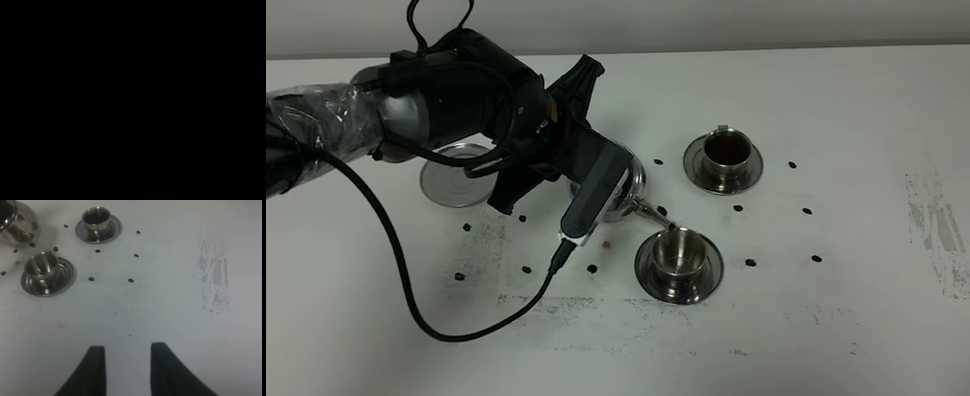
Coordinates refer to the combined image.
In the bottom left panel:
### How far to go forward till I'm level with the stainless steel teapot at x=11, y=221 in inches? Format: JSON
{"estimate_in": 13.6}

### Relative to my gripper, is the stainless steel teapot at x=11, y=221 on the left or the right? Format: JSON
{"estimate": "left"}

